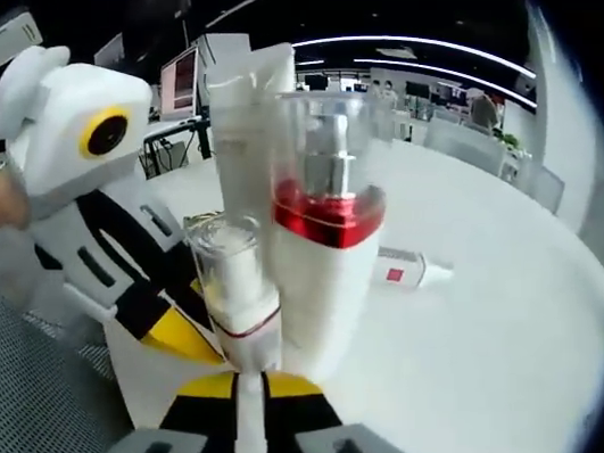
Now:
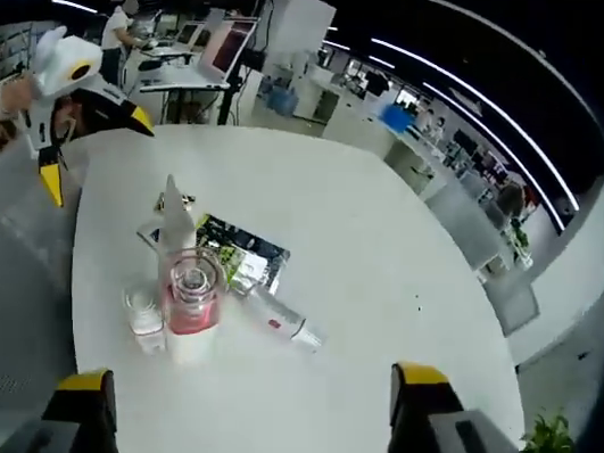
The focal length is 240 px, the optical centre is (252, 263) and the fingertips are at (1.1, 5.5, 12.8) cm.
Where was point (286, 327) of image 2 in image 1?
[408, 272]
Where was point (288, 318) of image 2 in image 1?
[406, 258]
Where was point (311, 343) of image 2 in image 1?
[442, 277]
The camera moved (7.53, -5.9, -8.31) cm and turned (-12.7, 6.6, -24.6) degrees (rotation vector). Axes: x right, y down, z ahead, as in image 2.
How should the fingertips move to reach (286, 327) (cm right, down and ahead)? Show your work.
In image 1: (408, 272)
Lens distortion: too large to triangulate
Depth ≈ 29.0 cm
Right of the camera ≈ 4.2 cm
Down from the camera ≈ 7.9 cm
Offset = (right, down, depth) − fingertips = (4.2, 7.9, 29.0) − (1.1, 5.5, 12.8) = (3.1, 2.4, 16.2) cm
Between the fingers? no
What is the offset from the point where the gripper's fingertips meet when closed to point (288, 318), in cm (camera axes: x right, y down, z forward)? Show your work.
In image 1: (406, 258)
Lens distortion: too large to triangulate
Depth ≈ 29.0 cm
Right of the camera ≈ 4.5 cm
Down from the camera ≈ 6.7 cm
Offset = (right, down, depth) − fingertips = (4.5, 6.7, 29.0) − (1.1, 5.5, 12.8) = (3.4, 1.2, 16.2) cm
Between the fingers? no
